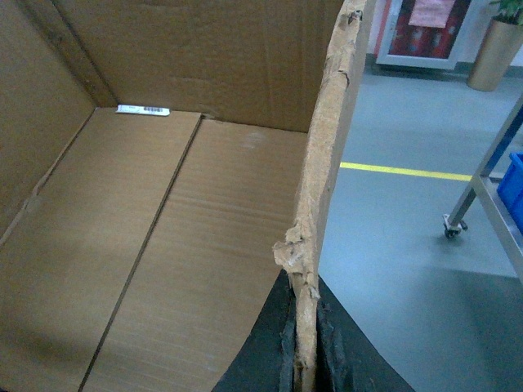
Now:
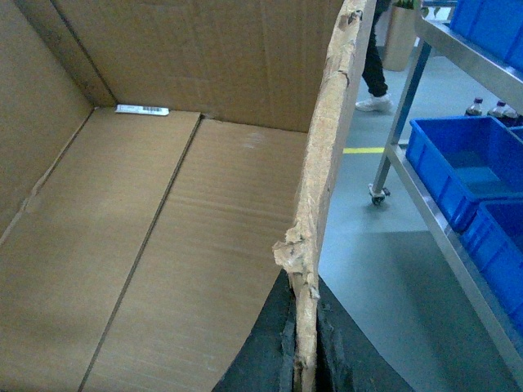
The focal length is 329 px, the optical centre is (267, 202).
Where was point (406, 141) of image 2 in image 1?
[500, 175]
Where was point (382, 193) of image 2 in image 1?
[458, 227]
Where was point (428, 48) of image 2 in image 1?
out of view
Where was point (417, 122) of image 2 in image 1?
[519, 156]
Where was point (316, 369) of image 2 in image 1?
on the gripper
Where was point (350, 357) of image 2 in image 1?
on the gripper
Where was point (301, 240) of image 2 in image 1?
moved
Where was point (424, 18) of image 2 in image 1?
out of view
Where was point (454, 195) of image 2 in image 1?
out of view
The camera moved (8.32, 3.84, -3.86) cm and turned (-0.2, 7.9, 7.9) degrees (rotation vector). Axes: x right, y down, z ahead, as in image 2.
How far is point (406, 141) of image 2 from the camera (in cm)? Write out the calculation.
In image 1: (500, 175)
Lens distortion: small
Without the rotation = (500, 175) rotated by (0.2, -7.9, -7.9) degrees = (432, 150)
Parallax in x = 432 - 406 = 26 px
Pixels from centre = 432 - 267 = 165 px
Depth = (focal length × move right - pixels from centre × move ahead) / parallax = (329 × 8.32 - 165 × (-3.86)) / 26 = (2737.28 - (-636.9)) / 26 = 3374.18 / 26 = 129.8 cm
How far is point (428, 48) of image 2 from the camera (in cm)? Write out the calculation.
In image 1: out of view, so can't triangulate
Depth by eye ≈ 102.7 cm
